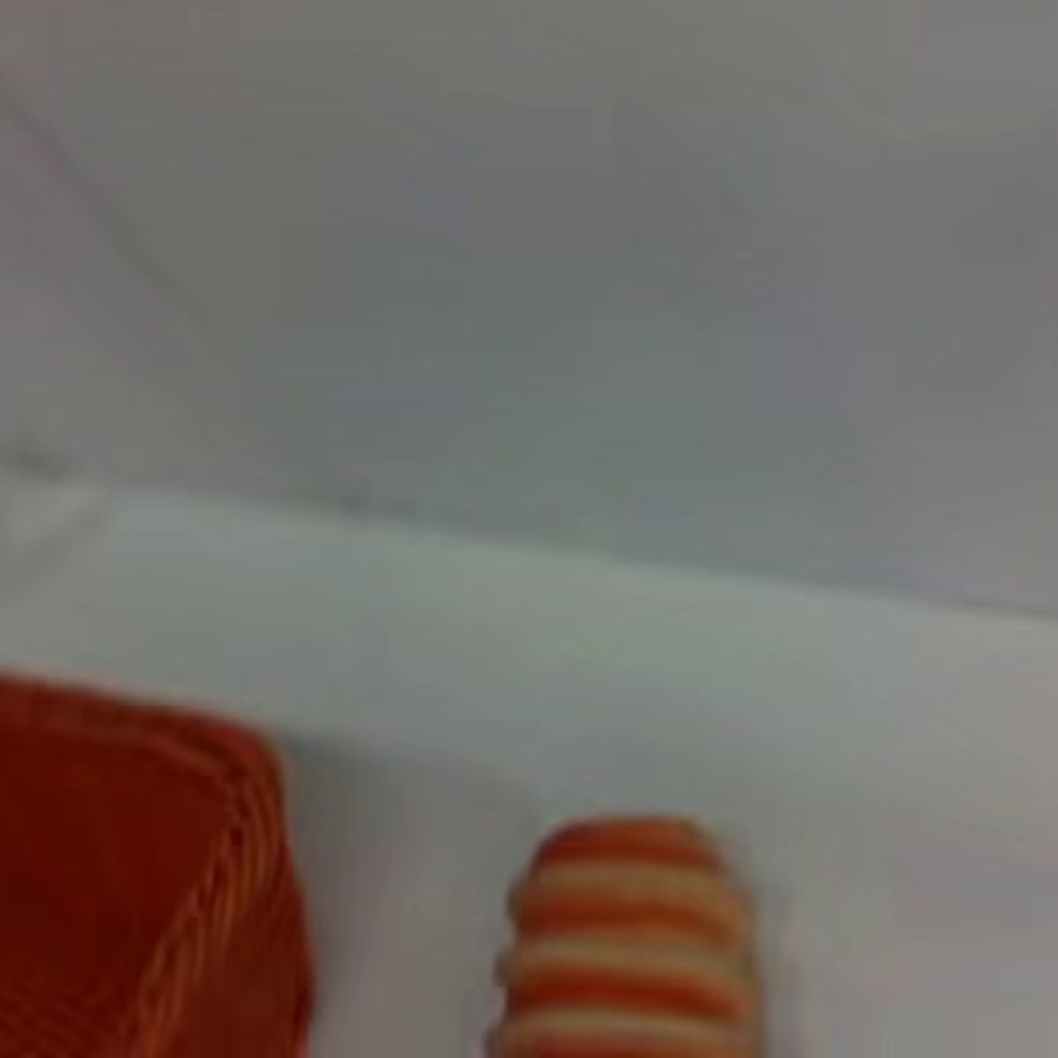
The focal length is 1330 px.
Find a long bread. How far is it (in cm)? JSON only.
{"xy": [627, 937], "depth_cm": 32.0}
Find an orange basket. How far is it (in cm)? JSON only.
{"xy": [29, 862], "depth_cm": 43.3}
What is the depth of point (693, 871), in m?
0.336
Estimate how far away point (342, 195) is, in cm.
38.9
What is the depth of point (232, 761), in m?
0.335
